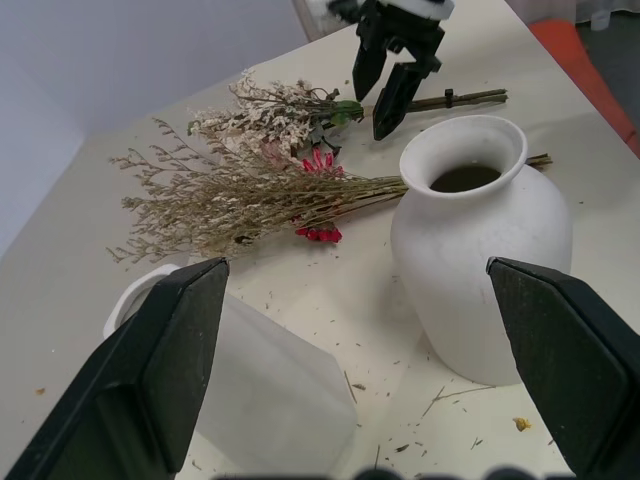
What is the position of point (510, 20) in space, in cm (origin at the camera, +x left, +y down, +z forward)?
(-21.4, -25.0, 43.6)

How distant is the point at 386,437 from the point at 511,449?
6.2 cm

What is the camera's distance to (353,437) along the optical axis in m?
0.219

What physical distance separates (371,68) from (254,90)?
0.434 ft

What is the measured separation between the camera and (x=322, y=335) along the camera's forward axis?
270 millimetres

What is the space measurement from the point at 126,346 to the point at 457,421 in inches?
7.49

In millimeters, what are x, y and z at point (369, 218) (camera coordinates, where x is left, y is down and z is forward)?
(-41, -20, 321)

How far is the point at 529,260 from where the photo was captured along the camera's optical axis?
0.144 metres

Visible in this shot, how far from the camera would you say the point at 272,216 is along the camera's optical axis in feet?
1.002

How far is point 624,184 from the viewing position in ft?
0.832

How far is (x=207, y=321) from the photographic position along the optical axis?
0.088 meters

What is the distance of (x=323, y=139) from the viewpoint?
40.3 centimetres

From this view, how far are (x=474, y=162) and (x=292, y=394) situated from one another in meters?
0.128

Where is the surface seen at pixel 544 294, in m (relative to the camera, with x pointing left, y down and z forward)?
(-0.045, 0.010, 0.079)

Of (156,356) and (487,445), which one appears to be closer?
(156,356)

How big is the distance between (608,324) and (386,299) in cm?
20.3

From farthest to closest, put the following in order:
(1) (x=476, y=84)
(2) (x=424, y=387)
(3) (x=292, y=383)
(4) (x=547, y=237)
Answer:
(1) (x=476, y=84) → (2) (x=424, y=387) → (3) (x=292, y=383) → (4) (x=547, y=237)

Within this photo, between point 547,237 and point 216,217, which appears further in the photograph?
point 216,217

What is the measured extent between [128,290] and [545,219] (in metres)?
0.159

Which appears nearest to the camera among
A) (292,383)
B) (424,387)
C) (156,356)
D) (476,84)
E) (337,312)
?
(156,356)

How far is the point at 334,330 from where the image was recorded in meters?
0.269

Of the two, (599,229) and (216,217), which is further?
(216,217)

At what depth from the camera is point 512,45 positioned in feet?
1.322
